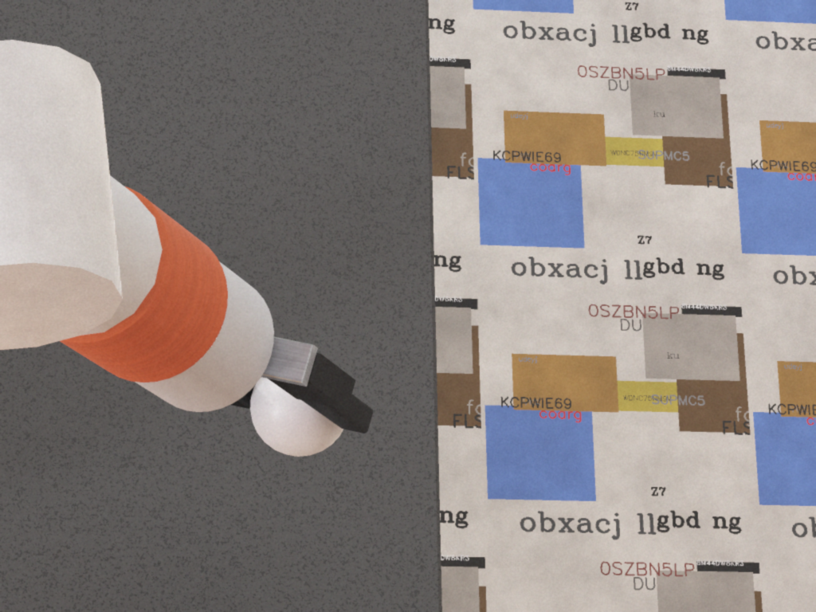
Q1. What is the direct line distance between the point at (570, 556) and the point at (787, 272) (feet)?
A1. ~1.0 ft

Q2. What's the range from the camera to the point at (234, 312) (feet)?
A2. ~3.5 ft

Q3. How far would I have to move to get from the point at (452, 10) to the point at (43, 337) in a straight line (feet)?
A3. ~4.4 ft

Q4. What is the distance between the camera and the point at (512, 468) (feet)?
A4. ~7.0 ft

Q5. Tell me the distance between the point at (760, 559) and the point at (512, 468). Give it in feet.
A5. ~0.7 ft

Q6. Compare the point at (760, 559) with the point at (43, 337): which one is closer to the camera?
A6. the point at (43, 337)

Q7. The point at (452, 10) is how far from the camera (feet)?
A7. ~7.4 ft

